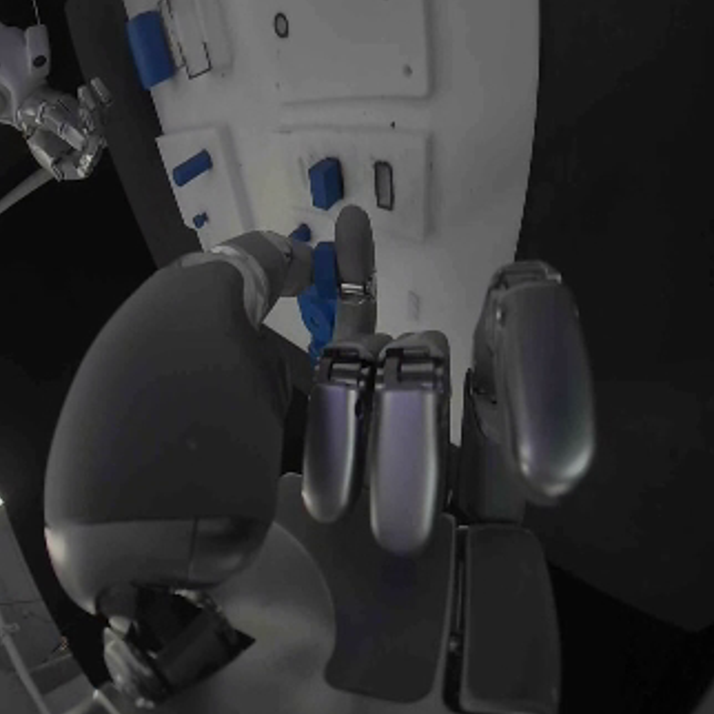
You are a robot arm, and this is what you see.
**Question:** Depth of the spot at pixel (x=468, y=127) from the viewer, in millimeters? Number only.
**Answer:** 125

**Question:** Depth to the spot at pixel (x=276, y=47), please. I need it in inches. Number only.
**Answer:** 5.4

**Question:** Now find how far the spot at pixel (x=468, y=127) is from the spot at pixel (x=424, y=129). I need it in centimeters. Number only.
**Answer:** 2.4

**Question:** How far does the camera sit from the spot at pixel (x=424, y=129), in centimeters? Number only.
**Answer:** 13.7

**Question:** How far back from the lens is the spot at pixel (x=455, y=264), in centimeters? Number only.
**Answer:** 17.7

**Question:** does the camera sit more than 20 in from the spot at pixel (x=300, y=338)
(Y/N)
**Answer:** N

